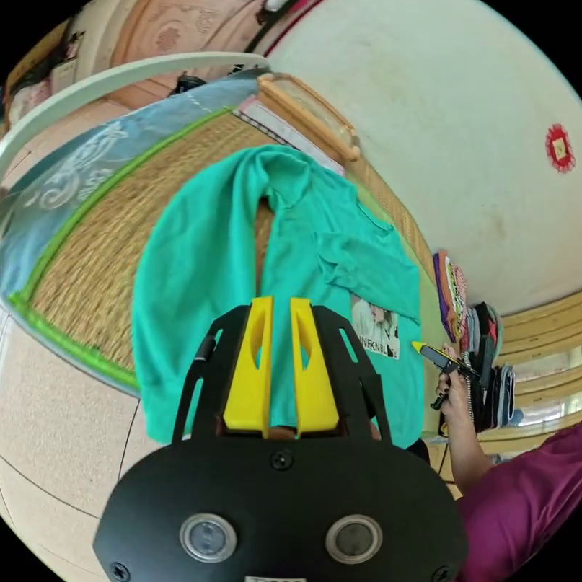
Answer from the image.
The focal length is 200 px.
Input: I'm trying to figure out if the spot at (x=379, y=140) or the spot at (x=391, y=374) is closer to the camera. Which?
[A] the spot at (x=379, y=140) [B] the spot at (x=391, y=374)
Output: [B] the spot at (x=391, y=374)
Input: Is the spot at (x=138, y=320) more distant from the camera than 29 centimetres?
[A] Yes [B] No
Output: [B] No
Input: Report the depth difference of the spot at (x=193, y=172) with respect to the spot at (x=153, y=362).
[A] 2.2 centimetres [B] 4.8 centimetres [C] 10.6 centimetres [D] 23.0 centimetres
Output: [C] 10.6 centimetres
Input: distance from camera to the spot at (x=265, y=246)?
[A] 33.8 centimetres [B] 53.2 centimetres
Output: [A] 33.8 centimetres
Input: the depth at the spot at (x=103, y=266)?
[A] 6.0 centimetres [B] 16.8 centimetres [C] 10.0 centimetres [D] 28.3 centimetres
Output: [B] 16.8 centimetres
Input: Estimate how far the spot at (x=138, y=320) lies from the spot at (x=193, y=172) in the physical scene.
[A] 47.9 centimetres [B] 25.2 centimetres
Output: [B] 25.2 centimetres
Input: how far is the spot at (x=391, y=374) from the spot at (x=103, y=266) in real life
[A] 42.2 centimetres [B] 28.4 centimetres [C] 62.7 centimetres
Output: [C] 62.7 centimetres
